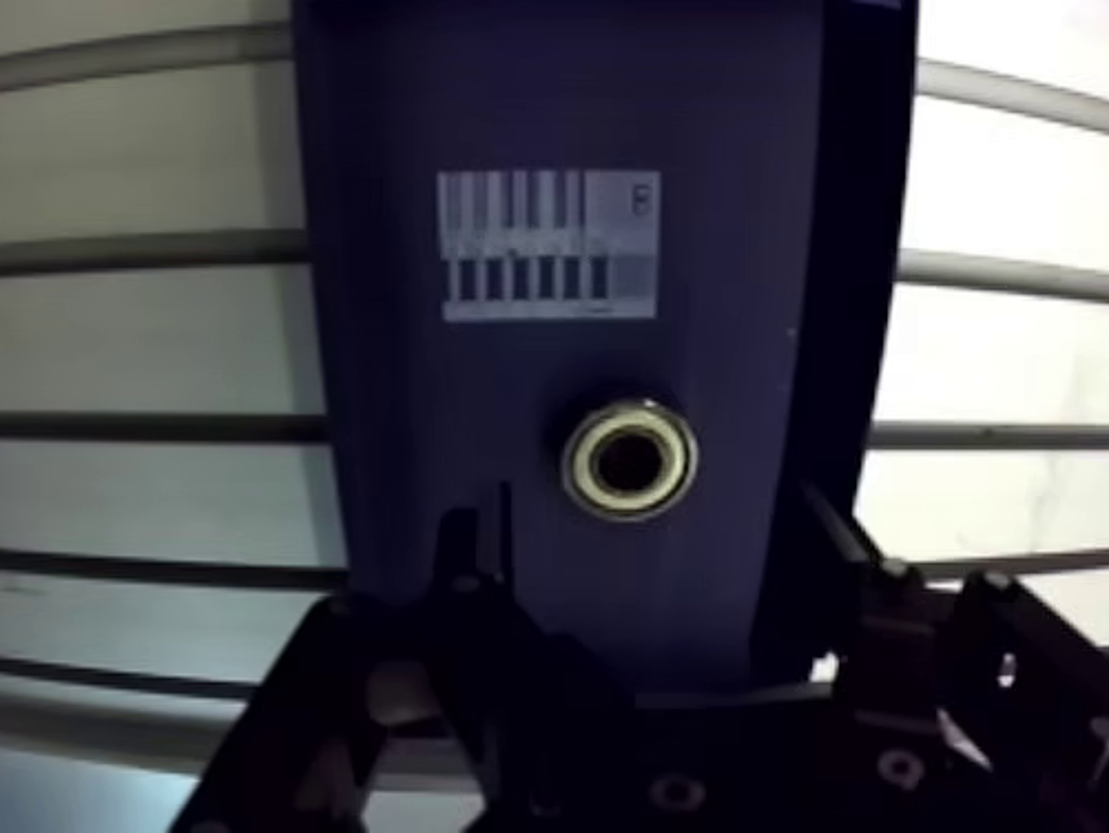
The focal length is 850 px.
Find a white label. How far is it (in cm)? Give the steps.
Position in the image: (550, 247)
Endpoints: (439, 246), (659, 242)
Size in the image = √((659 - 439)² + (246 - 242)²) = 220 px
Physical size ≈ 5.0 cm
Depth = focal length × physical size / size in the image = 850 × 5.0 / 220 = 19.3 cm
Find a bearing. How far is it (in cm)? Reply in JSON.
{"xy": [631, 459], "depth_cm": 21.1}
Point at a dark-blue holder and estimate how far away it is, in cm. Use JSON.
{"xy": [762, 266], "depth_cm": 19.4}
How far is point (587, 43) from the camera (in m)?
0.170
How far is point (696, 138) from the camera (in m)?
0.180
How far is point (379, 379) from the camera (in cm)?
20.4
